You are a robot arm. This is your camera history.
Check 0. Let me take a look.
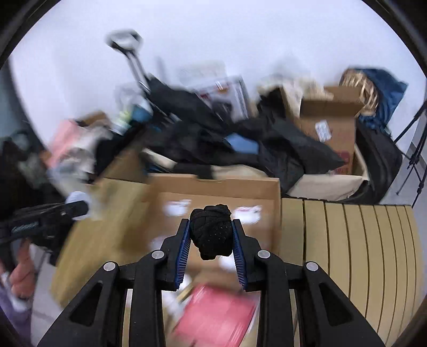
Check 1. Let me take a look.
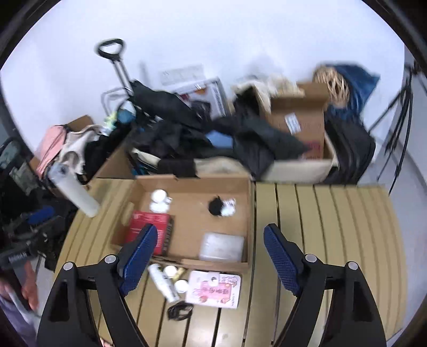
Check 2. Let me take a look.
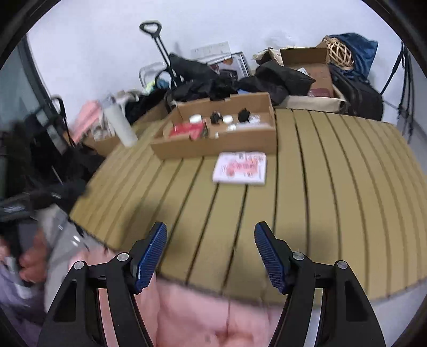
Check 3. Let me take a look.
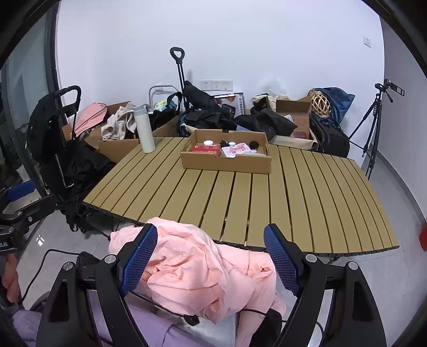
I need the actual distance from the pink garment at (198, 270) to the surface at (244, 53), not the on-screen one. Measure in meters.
1.241 metres.
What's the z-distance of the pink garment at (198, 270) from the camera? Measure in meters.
0.195 metres.
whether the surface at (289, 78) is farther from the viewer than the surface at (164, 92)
Nope.
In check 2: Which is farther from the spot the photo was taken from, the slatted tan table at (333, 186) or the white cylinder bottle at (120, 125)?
The white cylinder bottle.
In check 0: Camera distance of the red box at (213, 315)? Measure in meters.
0.185 metres.
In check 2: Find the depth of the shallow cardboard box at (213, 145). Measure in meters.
0.354 metres.
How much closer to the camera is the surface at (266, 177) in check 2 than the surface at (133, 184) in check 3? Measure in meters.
0.225 metres.
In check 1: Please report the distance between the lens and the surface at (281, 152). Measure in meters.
0.392 metres.
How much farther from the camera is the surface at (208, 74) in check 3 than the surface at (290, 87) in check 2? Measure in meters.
0.611 metres.
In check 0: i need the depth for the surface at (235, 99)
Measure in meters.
0.658 metres.
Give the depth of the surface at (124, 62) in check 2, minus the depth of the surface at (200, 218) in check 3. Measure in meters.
0.499 metres.
